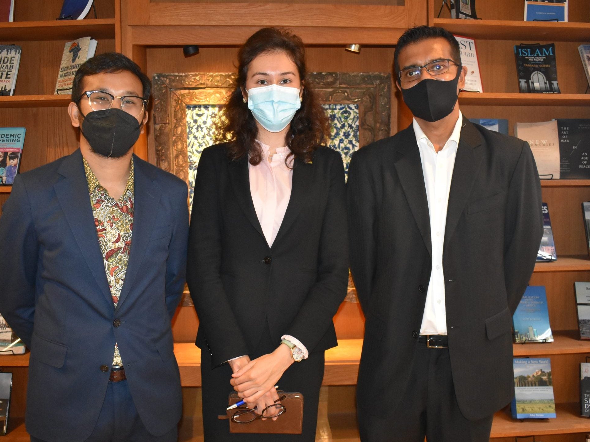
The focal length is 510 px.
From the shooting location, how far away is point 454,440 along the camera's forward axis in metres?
1.76

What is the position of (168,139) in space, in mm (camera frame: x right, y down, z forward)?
(-742, -478, 2956)

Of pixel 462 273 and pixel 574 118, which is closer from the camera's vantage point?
pixel 462 273

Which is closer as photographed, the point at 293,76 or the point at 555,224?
the point at 293,76

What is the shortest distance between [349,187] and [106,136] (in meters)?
0.90

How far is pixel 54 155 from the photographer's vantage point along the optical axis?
120 inches

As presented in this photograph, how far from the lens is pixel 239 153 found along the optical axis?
1833 millimetres

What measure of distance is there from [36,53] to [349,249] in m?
2.34

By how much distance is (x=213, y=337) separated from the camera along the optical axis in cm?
168

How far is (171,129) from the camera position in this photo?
116 inches

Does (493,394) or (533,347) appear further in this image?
(533,347)

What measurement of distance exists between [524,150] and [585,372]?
1.93 m

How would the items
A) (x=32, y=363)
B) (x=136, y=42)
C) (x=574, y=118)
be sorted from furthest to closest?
(x=574, y=118) → (x=136, y=42) → (x=32, y=363)

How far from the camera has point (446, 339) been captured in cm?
177

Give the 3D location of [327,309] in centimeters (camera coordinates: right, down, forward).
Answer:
(11, 30, 174)

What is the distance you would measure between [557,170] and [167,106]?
2353 mm

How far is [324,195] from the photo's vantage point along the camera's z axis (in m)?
1.82

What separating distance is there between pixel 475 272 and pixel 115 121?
1.31 metres

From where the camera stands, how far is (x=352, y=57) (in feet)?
10.1

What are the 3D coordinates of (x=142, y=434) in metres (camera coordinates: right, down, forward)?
(-0.48, 0.67, 1.58)

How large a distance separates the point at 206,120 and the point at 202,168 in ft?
3.95

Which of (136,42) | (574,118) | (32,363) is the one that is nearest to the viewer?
(32,363)

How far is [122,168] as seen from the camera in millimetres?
1687
